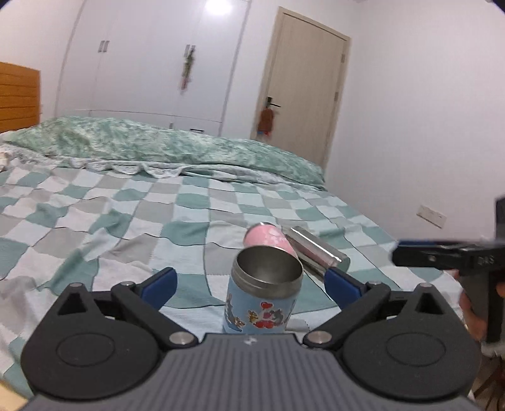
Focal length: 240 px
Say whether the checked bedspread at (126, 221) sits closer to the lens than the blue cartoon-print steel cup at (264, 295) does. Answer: No.
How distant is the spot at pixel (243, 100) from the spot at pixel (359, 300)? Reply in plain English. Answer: The segment joining the spot at pixel (359, 300) and the spot at pixel (243, 100) has a length of 2221 mm.
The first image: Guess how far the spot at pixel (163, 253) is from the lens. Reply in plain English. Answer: In camera coordinates, the spot at pixel (163, 253) has a depth of 411 mm.
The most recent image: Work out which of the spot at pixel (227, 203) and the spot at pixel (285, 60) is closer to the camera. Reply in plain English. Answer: When the spot at pixel (227, 203) and the spot at pixel (285, 60) are compared by distance to the camera, the closer is the spot at pixel (227, 203).
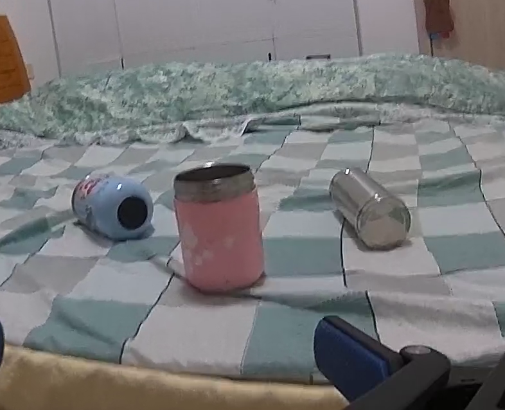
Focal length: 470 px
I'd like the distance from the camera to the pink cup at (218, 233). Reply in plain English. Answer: Relative to the camera, the pink cup at (218, 233) sits at a depth of 441 mm.
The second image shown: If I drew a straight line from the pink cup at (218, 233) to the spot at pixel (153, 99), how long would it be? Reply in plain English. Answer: In the real scene, the pink cup at (218, 233) and the spot at pixel (153, 99) are separated by 1059 mm, point to point.
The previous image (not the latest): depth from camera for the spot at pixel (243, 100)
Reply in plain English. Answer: From the lens, the spot at pixel (243, 100) is about 2028 mm away.
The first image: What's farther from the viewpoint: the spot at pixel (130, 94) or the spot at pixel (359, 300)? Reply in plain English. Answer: In terms of distance to the camera, between the spot at pixel (130, 94) and the spot at pixel (359, 300) the larger belongs to the spot at pixel (130, 94).
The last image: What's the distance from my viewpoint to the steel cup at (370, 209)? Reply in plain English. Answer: The depth of the steel cup at (370, 209) is 518 mm.
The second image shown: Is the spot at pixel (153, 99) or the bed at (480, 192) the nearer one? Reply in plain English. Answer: From the camera's viewpoint, the closer of the spot at pixel (153, 99) and the bed at (480, 192) is the bed at (480, 192).
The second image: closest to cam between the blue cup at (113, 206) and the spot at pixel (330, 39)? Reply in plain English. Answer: Between the blue cup at (113, 206) and the spot at pixel (330, 39), the one closer to the camera is the blue cup at (113, 206).
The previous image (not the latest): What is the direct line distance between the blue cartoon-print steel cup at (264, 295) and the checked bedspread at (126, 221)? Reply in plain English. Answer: The distance of the blue cartoon-print steel cup at (264, 295) from the checked bedspread at (126, 221) is about 395 mm.
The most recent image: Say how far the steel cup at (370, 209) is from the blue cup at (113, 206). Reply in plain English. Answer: Measured in 3D, the distance from the steel cup at (370, 209) to the blue cup at (113, 206) is 317 mm.
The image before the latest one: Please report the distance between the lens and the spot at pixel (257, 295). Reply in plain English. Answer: The spot at pixel (257, 295) is at a depth of 226 mm.
